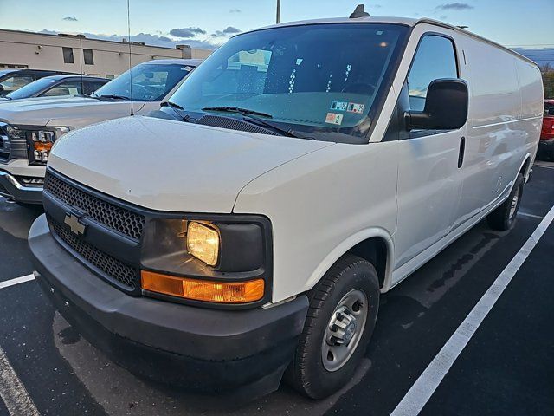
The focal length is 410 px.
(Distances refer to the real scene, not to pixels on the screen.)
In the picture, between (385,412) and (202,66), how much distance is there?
279cm

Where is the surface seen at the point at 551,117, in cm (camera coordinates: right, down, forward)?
(764, -252, 1131)

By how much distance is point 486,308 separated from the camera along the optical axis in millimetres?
3436

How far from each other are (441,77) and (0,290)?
3830 mm

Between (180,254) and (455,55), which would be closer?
(180,254)

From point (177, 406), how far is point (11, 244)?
305 centimetres

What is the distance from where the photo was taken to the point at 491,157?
12.6ft

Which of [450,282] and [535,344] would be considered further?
[450,282]

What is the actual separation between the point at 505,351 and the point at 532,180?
773 cm

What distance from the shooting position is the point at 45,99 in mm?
5359

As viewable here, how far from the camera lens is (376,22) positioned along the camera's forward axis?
266 centimetres

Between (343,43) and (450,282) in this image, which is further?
(450,282)

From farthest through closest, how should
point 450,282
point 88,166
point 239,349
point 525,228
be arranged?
point 525,228, point 450,282, point 88,166, point 239,349

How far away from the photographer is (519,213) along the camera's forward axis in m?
6.43

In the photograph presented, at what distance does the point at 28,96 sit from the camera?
6.83 m

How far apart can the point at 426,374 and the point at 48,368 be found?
2.33 metres

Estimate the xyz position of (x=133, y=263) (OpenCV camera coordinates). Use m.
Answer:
(-0.62, 0.24, 1.77)

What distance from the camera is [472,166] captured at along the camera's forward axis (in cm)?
342

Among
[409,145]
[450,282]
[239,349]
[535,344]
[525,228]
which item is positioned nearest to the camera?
[239,349]

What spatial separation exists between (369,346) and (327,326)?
90 centimetres

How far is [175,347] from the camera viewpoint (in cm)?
164

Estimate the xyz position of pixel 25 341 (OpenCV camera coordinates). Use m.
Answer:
(-1.67, 0.89, 2.70)

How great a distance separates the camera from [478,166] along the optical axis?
357 centimetres
